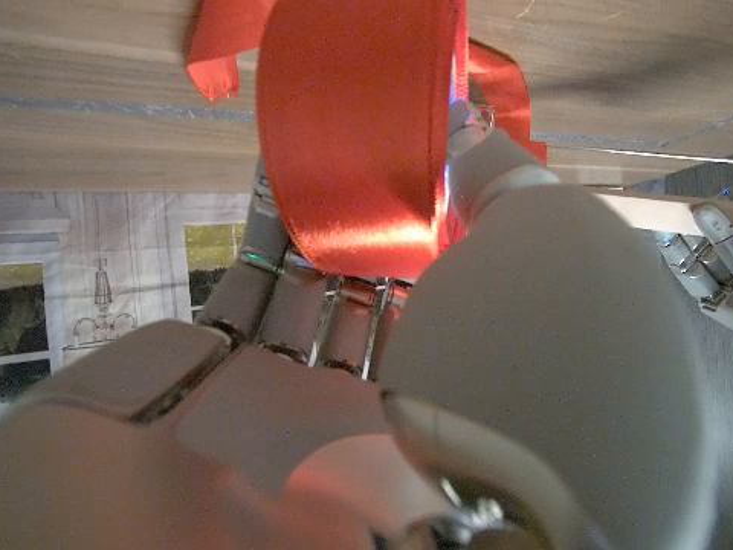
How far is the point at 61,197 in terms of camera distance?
0.516 metres

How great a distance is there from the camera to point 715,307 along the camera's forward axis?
0.318m

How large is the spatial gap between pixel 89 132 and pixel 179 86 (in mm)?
137

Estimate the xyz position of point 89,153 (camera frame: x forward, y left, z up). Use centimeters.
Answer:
(40.1, 32.1, 12.9)

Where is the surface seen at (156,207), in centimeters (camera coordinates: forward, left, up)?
(55.2, 33.7, 10.0)

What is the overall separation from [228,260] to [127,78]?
325 millimetres

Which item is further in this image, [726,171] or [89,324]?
[726,171]

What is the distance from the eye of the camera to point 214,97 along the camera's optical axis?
0.304 meters

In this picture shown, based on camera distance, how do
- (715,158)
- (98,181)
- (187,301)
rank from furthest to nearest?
1. (715,158)
2. (187,301)
3. (98,181)

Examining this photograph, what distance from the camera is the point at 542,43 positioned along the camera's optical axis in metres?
0.281

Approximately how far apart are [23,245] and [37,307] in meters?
0.086

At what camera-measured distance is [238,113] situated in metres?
0.348

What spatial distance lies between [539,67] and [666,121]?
0.907 feet

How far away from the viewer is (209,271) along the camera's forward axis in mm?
569

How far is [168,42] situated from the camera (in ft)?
0.810

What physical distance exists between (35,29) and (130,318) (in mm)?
398

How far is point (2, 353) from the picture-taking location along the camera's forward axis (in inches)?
19.08

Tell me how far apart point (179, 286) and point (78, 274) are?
5.39 inches

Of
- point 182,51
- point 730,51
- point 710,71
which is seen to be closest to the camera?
point 182,51

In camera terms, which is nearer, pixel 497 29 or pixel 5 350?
pixel 497 29

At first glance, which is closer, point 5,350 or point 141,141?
point 141,141

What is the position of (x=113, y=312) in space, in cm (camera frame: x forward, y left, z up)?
(52.5, 38.9, -5.4)

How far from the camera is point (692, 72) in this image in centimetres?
34.3
